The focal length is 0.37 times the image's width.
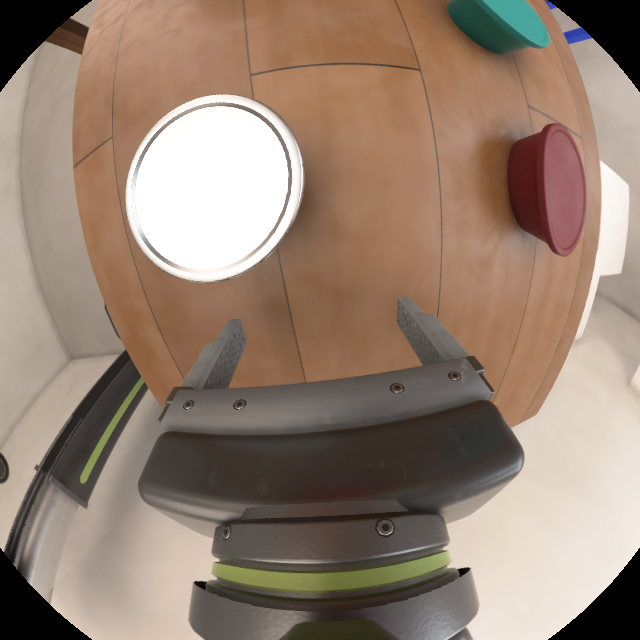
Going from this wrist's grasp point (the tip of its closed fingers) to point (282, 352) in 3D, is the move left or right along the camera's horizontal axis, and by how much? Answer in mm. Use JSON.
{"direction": "left", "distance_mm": 35}

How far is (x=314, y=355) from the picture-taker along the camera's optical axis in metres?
0.227

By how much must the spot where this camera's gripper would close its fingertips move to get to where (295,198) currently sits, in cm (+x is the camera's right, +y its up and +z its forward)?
(-1.0, 5.2, -7.3)

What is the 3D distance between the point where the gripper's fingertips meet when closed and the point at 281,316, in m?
0.054

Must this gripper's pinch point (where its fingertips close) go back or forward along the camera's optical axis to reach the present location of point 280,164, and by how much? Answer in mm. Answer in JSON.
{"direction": "back", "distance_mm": 79}

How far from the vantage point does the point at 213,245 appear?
9.9 cm

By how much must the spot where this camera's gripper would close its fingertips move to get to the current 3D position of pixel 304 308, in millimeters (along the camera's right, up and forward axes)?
(-13, 10, 40)

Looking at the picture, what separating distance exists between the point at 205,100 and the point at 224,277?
0.088 m

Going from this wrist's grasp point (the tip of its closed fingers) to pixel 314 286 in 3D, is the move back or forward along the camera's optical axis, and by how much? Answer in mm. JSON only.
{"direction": "forward", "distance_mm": 31}

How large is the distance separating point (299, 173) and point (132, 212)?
0.285ft

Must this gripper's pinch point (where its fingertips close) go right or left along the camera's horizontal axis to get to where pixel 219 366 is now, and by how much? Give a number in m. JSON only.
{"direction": "left", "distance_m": 0.054}

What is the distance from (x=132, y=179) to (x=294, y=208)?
0.286 ft

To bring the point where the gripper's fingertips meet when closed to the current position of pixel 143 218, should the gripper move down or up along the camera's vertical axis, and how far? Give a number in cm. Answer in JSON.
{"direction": "up", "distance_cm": 5.2}

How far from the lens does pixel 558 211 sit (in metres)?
0.112

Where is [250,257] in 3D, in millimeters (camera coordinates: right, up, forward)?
(-32, 28, 102)

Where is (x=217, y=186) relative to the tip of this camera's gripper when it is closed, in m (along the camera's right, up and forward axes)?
(-0.045, 0.060, -0.077)

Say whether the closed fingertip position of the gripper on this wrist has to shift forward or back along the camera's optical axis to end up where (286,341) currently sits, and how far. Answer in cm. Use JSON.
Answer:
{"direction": "forward", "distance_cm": 5.4}

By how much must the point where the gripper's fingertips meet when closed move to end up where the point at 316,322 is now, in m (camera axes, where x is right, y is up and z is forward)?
(-0.003, -0.002, 0.046)

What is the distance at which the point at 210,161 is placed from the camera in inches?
3.19

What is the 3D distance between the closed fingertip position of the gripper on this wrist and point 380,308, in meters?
0.071
